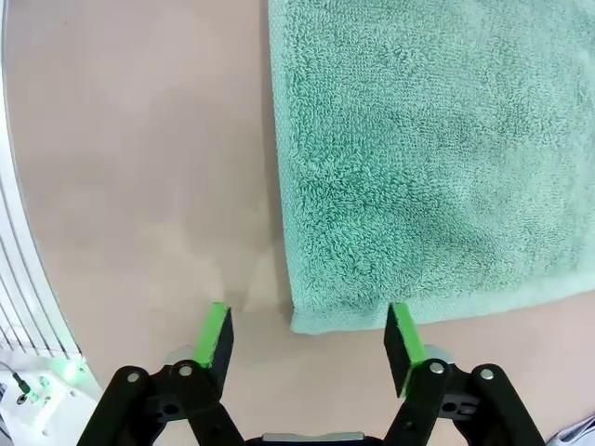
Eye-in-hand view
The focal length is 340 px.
| pixel 553,252 distance from lens | 15.8 centimeters. |
| the towel seen at 418,158 vs pixel 42,282 closest | The towel seen at 418,158. |
| pixel 220,420 camera distance | 7.6 centimeters. |
| estimated depth of pixel 184,178 | 13.2 centimeters. |
| range to pixel 376,242 | 14.8 centimeters. |
| measured depth of pixel 218,68 | 11.5 centimeters. |
| pixel 449,226 z-depth | 14.6 centimeters. |
| measured distance pixel 42,282 to the towel seen at 418,158 | 39.5 centimeters. |
